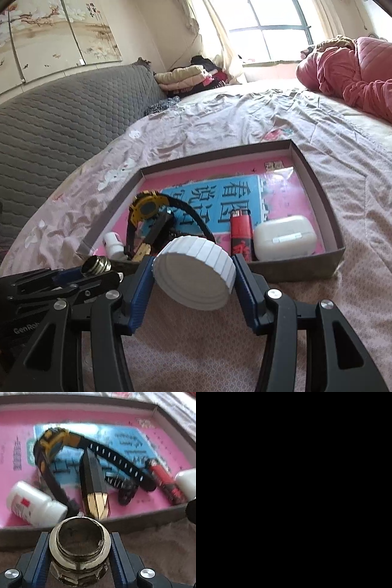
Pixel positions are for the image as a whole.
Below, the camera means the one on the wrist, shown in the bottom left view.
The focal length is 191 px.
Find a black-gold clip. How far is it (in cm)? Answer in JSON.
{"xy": [94, 480], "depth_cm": 17.6}
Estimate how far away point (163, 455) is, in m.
0.266
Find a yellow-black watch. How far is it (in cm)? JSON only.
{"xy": [54, 443], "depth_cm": 18.4}
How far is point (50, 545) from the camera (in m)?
0.104
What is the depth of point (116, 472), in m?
0.219
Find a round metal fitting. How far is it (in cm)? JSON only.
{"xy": [79, 548], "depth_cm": 10.5}
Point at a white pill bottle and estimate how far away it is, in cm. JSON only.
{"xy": [35, 505], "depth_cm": 14.3}
